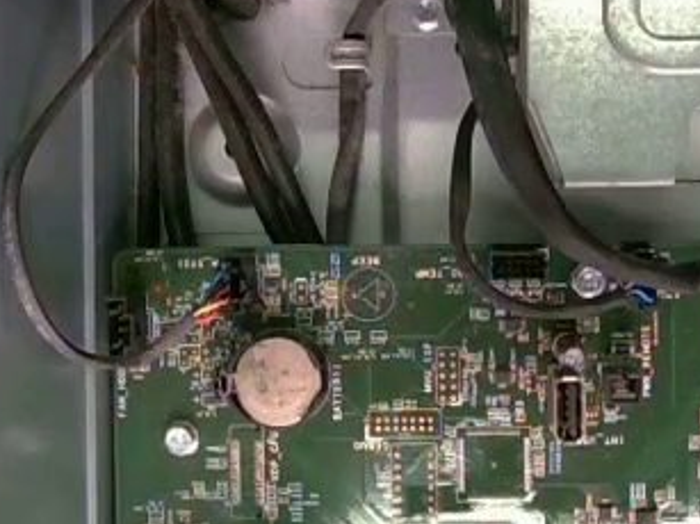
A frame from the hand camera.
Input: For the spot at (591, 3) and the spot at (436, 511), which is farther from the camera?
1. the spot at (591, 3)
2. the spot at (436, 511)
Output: 2. the spot at (436, 511)
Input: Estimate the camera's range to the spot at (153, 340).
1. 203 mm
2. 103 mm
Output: 1. 203 mm
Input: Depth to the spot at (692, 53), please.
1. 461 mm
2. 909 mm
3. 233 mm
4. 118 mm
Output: 4. 118 mm
